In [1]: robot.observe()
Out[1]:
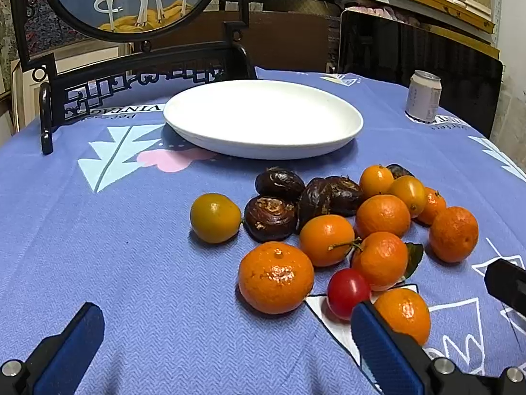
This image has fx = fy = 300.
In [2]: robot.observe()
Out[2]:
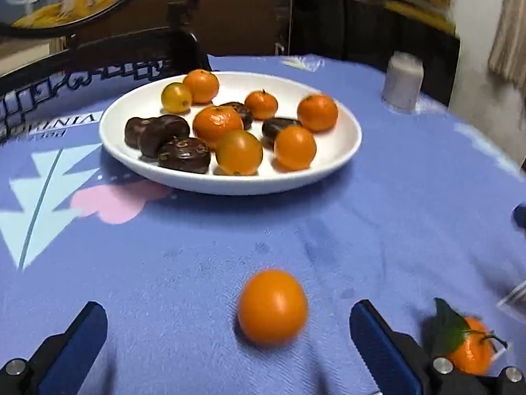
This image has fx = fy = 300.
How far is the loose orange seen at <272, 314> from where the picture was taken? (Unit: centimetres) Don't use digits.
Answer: thirteen centimetres
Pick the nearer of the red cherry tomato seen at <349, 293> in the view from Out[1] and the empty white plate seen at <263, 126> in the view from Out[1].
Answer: the red cherry tomato
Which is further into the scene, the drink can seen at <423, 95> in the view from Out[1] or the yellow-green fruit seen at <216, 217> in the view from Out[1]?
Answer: the drink can
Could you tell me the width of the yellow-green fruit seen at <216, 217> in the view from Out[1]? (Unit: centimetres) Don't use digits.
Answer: four centimetres
